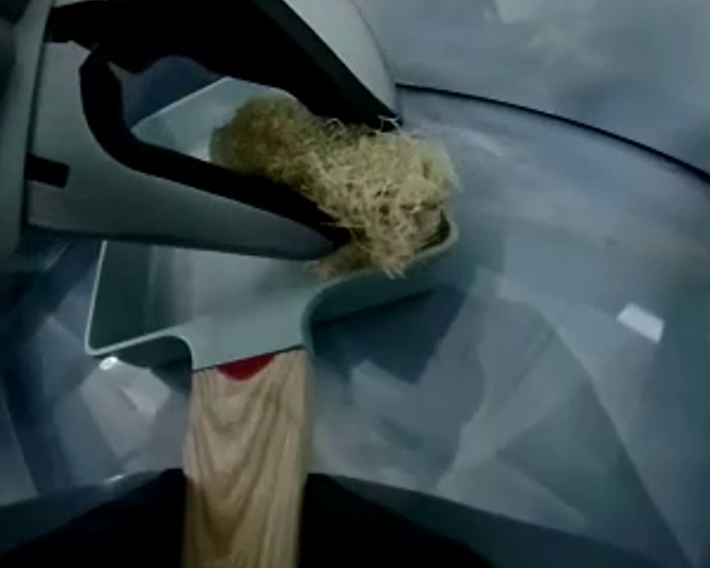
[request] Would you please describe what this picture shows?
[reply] A gripper with black-edged fingers holds a pale yellowish, stringy clump over a light grey-blue pan with a wooden handle, on a bluish-grey patterned surface.
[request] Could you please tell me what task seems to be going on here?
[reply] Gripping a clump of stringy material at a pan
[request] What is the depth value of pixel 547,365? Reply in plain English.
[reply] Approximately 0.131 m.
